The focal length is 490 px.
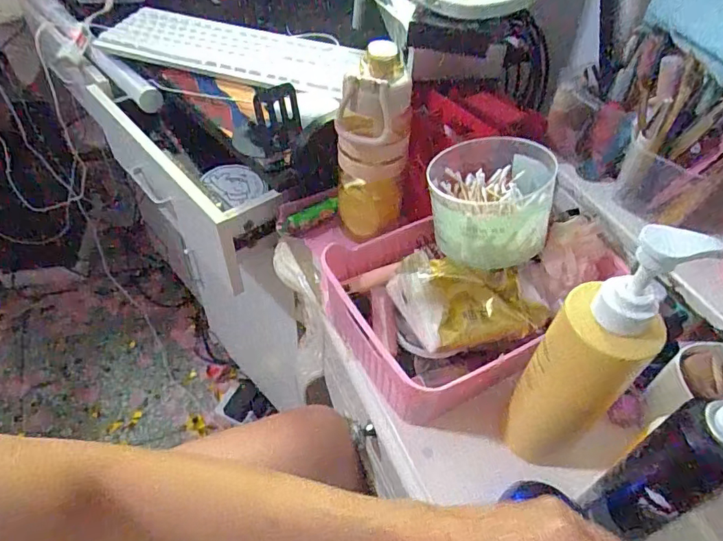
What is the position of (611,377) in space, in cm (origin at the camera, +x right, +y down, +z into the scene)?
(16.8, 7.2, 33.2)

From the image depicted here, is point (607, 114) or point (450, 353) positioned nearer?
point (450, 353)

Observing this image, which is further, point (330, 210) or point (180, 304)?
point (180, 304)

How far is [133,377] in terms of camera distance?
4.226 feet

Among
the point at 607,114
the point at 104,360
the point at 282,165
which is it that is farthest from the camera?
the point at 104,360

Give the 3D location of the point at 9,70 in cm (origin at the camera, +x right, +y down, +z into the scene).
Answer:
(-73.8, -42.1, 103.1)

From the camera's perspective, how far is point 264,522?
30.2 cm

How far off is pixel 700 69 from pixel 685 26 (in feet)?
0.213

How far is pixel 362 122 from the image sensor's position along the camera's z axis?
50.3cm

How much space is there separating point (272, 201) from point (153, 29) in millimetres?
394

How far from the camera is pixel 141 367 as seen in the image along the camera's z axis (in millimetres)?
1309

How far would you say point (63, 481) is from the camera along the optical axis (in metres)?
0.281

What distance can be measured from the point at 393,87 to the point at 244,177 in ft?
0.977

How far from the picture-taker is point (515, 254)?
18.03 inches

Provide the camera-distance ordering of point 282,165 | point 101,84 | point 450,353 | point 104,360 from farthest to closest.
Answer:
1. point 104,360
2. point 101,84
3. point 282,165
4. point 450,353

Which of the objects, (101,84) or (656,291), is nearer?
(656,291)

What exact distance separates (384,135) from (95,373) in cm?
116.0

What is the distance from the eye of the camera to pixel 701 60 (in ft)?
1.511

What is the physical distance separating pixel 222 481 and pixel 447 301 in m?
0.238

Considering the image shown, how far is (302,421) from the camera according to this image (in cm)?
58.4

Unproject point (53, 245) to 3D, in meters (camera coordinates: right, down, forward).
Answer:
(-0.879, -0.072, 1.400)

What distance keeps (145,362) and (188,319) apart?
16.6cm

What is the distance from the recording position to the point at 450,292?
0.446 meters
